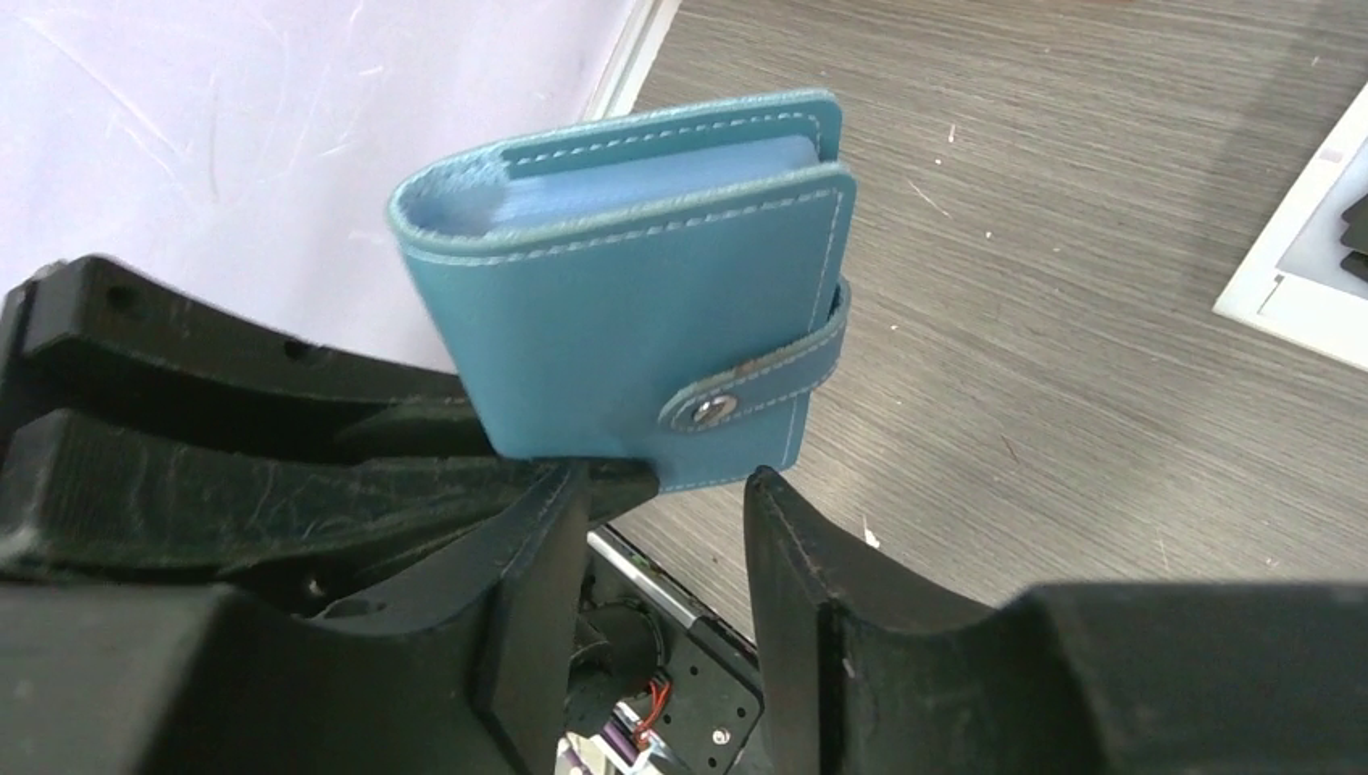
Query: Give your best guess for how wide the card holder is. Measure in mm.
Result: 72 mm.
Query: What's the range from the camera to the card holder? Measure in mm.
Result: 110 mm.
